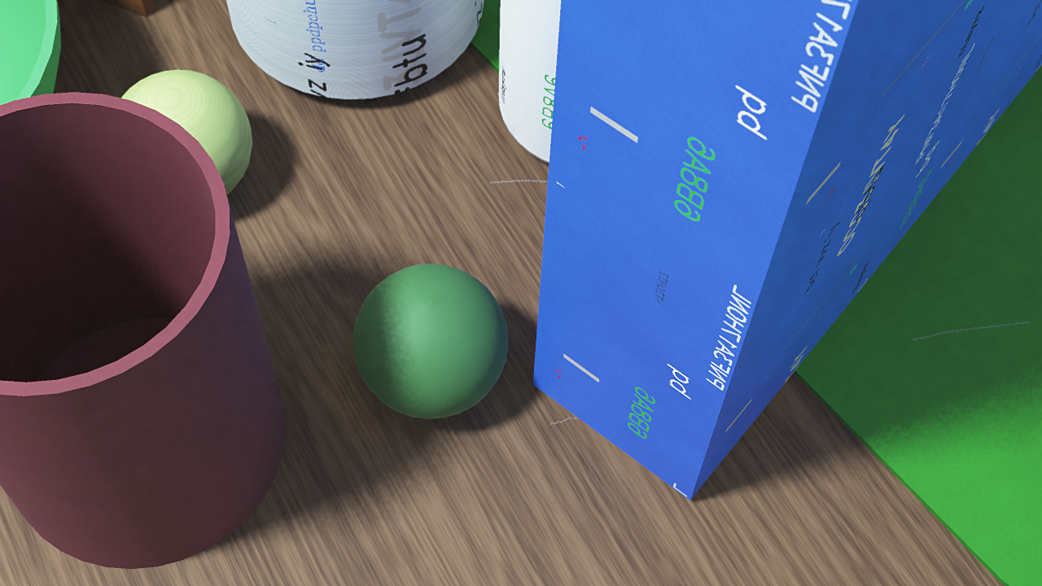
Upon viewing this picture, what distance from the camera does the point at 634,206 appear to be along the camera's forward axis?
297 mm

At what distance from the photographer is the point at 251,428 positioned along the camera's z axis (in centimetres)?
35.4

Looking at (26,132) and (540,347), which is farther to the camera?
(540,347)

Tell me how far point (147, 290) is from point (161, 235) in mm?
32

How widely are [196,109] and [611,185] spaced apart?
0.493 ft

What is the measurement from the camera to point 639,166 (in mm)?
286

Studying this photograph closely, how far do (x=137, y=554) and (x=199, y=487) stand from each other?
3.3 cm

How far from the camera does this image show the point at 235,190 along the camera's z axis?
43.2 centimetres

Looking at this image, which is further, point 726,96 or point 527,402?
point 527,402

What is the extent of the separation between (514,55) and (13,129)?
0.140 meters

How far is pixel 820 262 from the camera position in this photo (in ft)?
1.081

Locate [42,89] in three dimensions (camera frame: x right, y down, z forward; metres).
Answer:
(-0.128, -0.054, 0.393)

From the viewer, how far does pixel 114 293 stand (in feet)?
1.284

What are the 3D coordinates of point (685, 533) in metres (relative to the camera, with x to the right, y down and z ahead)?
(0.043, 0.063, 0.383)

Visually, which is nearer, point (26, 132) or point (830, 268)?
point (26, 132)

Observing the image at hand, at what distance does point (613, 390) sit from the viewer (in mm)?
368

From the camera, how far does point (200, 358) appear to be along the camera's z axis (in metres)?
0.308
